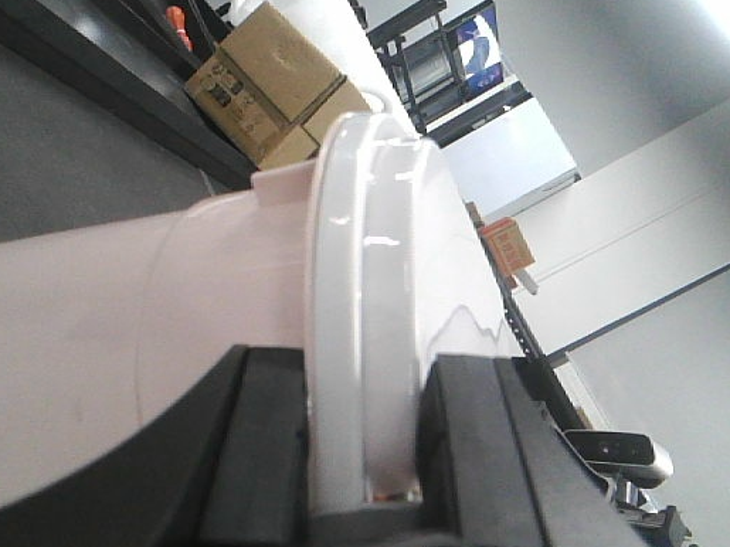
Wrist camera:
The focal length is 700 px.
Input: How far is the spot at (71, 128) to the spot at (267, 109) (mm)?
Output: Roughly 478 millimetres.
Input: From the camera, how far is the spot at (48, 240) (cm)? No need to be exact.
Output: Roughly 19 centimetres.
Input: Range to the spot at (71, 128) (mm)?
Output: Roughly 932 millimetres.
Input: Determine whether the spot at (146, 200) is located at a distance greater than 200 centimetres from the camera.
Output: No.
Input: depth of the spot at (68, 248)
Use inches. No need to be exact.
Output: Roughly 7 inches.
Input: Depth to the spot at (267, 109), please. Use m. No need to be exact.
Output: Roughly 1.35 metres.
